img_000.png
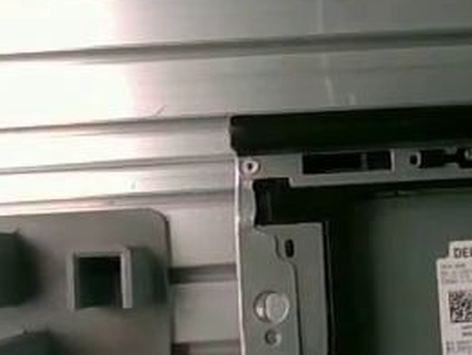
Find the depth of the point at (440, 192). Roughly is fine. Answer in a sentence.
The camera is separated from the point at (440, 192) by 219 mm.

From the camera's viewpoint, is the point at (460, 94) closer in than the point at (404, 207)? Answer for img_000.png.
no

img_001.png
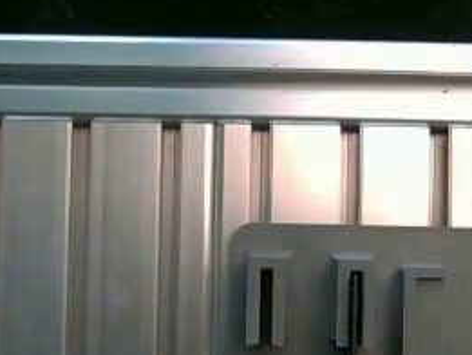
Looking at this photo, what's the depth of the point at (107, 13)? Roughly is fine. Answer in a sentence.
Along the camera's viewing axis, the point at (107, 13) is 1182 mm out.

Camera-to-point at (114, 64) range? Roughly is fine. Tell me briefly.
The point at (114, 64) sits 326 mm from the camera.

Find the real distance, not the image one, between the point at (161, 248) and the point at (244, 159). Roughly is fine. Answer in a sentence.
The straight-line distance between the point at (161, 248) and the point at (244, 159) is 53 mm.

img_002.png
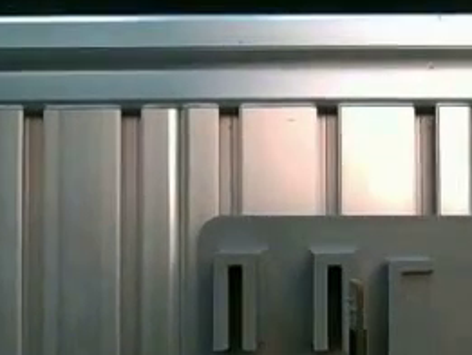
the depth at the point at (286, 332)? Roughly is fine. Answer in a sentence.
The photo places the point at (286, 332) at a depth of 276 mm.

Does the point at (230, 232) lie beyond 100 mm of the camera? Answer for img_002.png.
yes

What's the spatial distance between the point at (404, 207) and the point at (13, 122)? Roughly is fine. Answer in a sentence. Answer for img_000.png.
Taking depth into account, the point at (404, 207) and the point at (13, 122) are 249 mm apart.

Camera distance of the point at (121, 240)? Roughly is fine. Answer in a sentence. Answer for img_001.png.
From the lens, the point at (121, 240) is about 319 mm away.

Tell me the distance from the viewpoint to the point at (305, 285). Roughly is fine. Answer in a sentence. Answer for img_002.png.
The point at (305, 285) appears at a camera distance of 277 mm.

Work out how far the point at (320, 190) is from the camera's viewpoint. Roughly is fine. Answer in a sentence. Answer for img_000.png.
The camera is separated from the point at (320, 190) by 215 mm.

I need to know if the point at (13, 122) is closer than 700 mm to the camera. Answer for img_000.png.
yes

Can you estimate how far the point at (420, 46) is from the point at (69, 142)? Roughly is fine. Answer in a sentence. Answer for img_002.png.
As the crow flies, the point at (69, 142) to the point at (420, 46) is 147 mm.

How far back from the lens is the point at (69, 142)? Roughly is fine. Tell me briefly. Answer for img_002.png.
The point at (69, 142) sits 299 mm from the camera.

